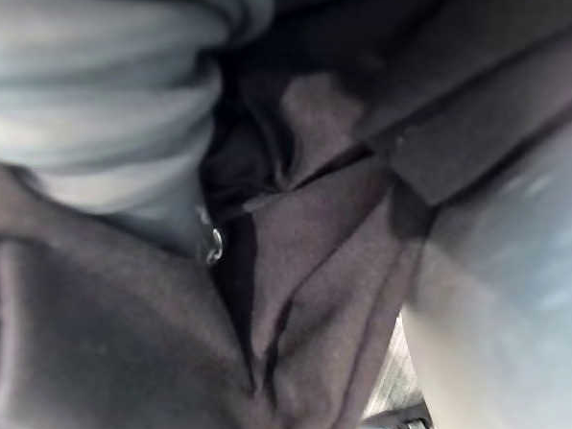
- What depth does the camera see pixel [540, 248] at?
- 0.083 m.
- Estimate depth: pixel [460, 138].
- 0.072 m.
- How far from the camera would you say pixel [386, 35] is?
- 0.078 m.
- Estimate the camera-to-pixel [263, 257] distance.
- 0.078 m.
